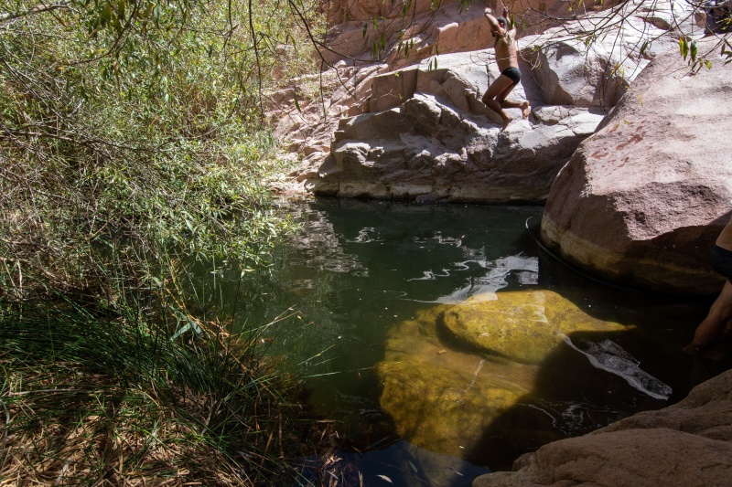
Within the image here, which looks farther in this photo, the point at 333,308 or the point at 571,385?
the point at 333,308

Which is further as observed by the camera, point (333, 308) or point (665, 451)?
point (333, 308)

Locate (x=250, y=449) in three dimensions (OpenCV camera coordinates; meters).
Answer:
(-0.65, 1.16, 2.59)

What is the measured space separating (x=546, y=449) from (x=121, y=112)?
495 cm

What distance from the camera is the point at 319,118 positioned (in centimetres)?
1594

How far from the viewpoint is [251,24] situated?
2.18m

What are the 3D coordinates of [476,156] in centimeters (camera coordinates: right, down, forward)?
(271, -213, 1134)

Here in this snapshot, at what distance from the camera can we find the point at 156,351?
9.23 ft

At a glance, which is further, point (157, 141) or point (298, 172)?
point (298, 172)

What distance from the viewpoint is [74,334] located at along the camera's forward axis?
2.63 m

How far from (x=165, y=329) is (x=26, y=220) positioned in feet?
4.58

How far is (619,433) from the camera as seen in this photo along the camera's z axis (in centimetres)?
203

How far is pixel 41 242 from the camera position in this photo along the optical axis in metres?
3.39

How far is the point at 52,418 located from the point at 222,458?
85 centimetres

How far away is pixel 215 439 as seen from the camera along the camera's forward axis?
2.49 meters

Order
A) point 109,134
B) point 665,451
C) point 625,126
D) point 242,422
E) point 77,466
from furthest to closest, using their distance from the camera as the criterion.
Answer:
point 625,126 → point 109,134 → point 242,422 → point 77,466 → point 665,451

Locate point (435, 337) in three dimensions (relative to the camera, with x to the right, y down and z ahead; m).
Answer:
(0.68, 0.92, 4.53)

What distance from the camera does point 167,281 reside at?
3.96 meters

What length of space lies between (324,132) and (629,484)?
14072mm

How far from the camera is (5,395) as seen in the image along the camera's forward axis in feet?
7.01

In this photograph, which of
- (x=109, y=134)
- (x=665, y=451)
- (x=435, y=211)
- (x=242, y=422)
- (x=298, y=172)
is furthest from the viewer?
(x=298, y=172)

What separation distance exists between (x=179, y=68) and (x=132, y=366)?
322cm

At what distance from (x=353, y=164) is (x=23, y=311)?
1005 cm
